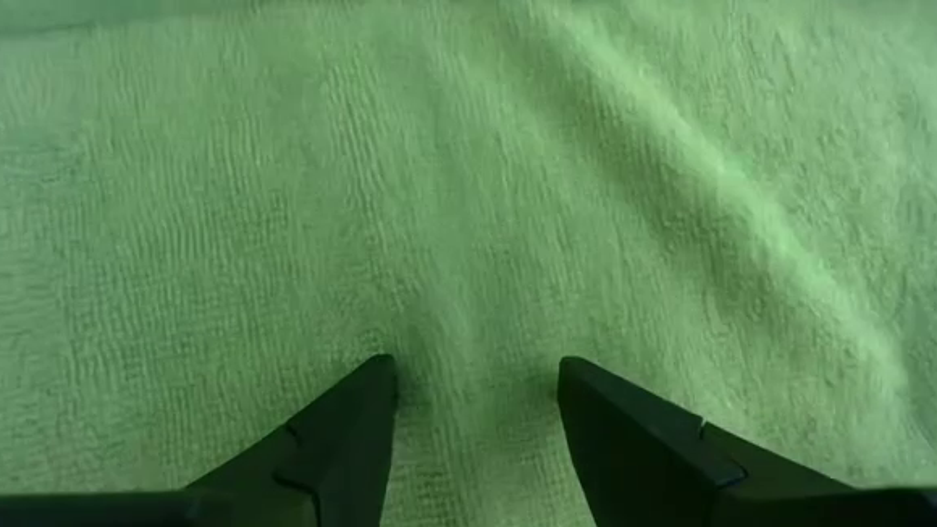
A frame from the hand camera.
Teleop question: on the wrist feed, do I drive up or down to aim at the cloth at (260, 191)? up
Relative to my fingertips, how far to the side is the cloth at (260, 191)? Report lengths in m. left 0.050
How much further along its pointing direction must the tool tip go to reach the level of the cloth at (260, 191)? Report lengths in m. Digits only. 0.018
